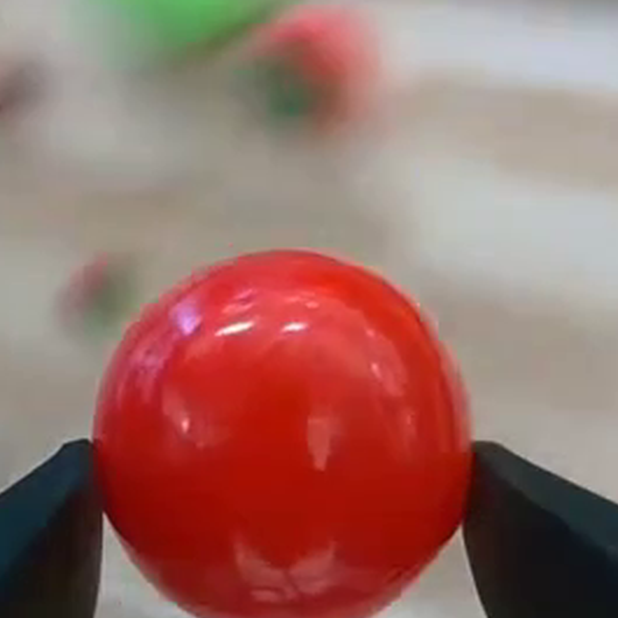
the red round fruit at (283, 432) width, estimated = 0.048 m.
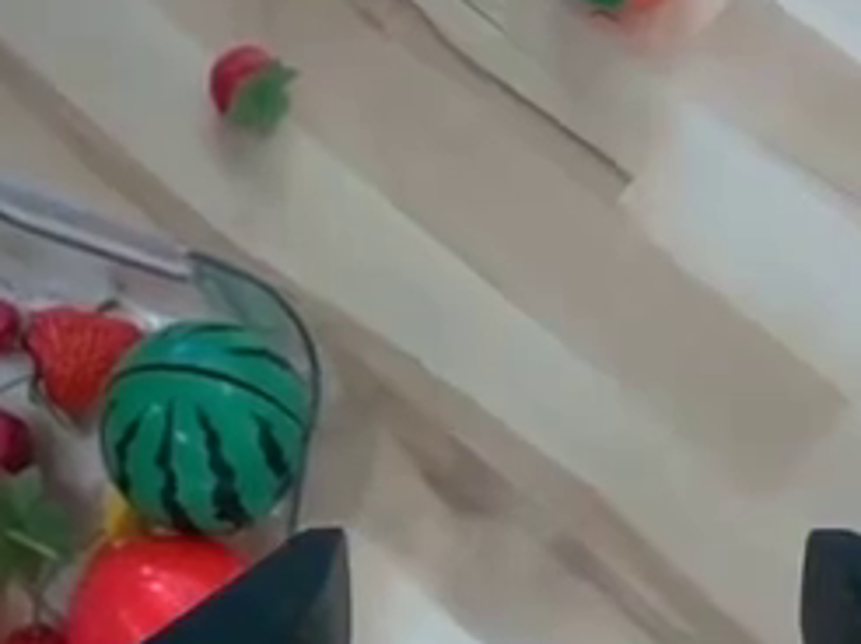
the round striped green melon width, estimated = 0.057 m.
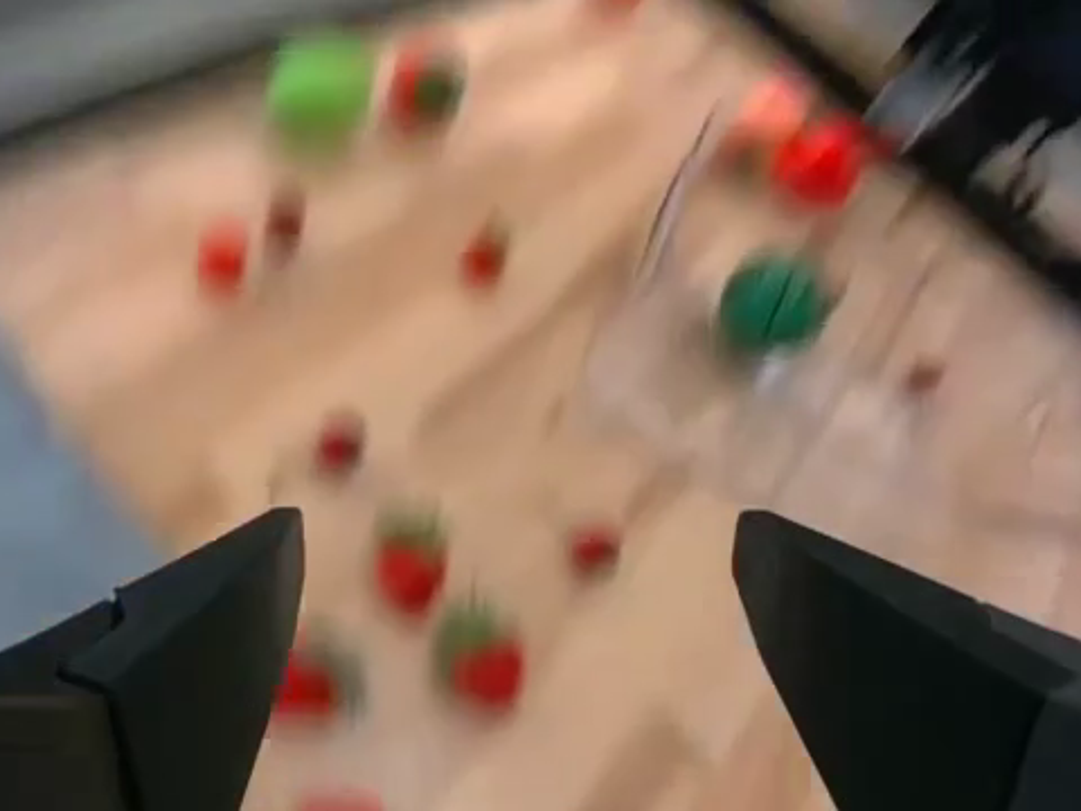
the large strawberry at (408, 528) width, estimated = 0.030 m.
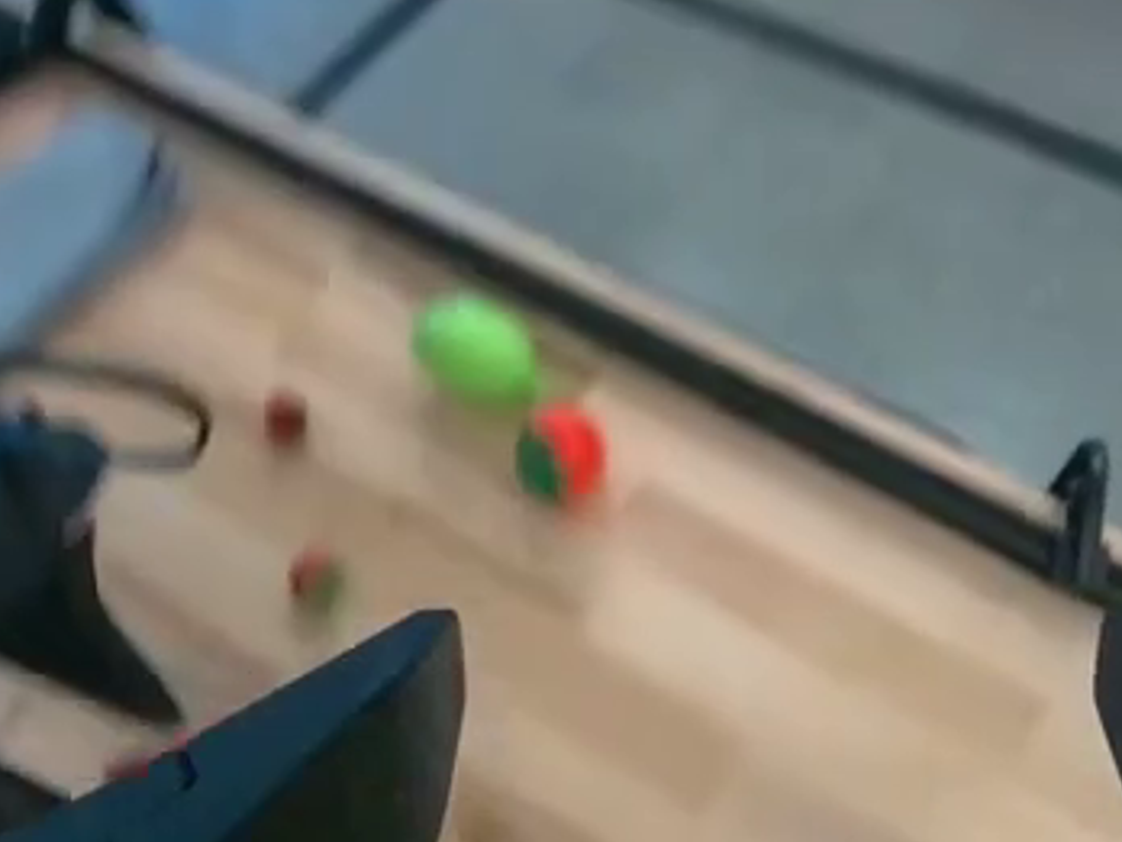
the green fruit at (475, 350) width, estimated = 0.060 m.
